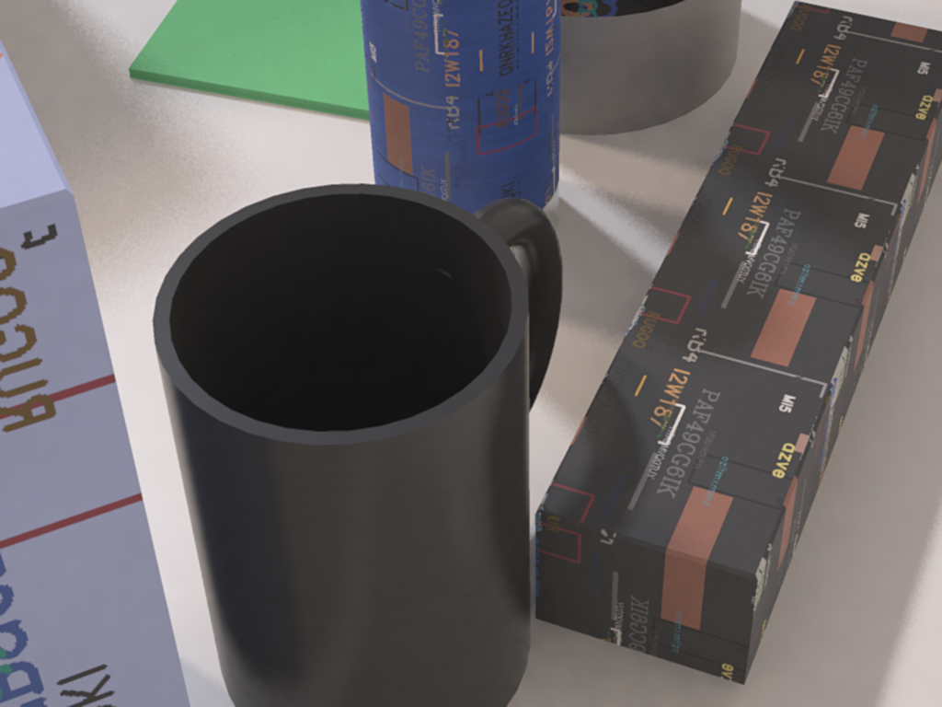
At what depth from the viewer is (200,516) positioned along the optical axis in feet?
1.164

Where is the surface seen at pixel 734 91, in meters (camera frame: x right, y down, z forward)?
(0.076, -0.075, 0.545)

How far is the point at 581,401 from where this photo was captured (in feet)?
1.512

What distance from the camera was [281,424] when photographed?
1.316ft

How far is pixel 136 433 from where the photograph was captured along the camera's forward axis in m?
0.457

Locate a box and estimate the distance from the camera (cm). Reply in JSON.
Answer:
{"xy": [746, 351], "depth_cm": 41.9}

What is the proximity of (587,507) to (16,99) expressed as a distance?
16.2 cm

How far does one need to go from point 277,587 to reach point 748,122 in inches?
7.59

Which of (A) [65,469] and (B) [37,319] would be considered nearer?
(B) [37,319]

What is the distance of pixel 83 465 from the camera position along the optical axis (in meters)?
0.292

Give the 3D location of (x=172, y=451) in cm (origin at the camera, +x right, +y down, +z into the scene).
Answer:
(-7.1, 2.3, 45.3)

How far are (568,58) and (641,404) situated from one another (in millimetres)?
140

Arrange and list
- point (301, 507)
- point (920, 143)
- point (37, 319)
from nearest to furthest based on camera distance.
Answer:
1. point (37, 319)
2. point (301, 507)
3. point (920, 143)

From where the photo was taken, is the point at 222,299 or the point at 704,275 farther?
the point at 704,275

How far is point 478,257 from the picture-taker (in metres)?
0.358

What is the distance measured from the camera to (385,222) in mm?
367

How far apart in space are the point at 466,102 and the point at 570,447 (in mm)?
97

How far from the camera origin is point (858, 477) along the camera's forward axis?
442 mm
